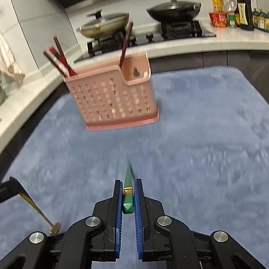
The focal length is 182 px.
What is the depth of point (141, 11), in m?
1.05
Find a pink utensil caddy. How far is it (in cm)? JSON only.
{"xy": [113, 100], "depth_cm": 38.5}
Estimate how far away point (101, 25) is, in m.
0.83
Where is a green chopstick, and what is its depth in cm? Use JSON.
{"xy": [128, 193], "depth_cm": 11.7}
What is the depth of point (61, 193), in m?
0.33
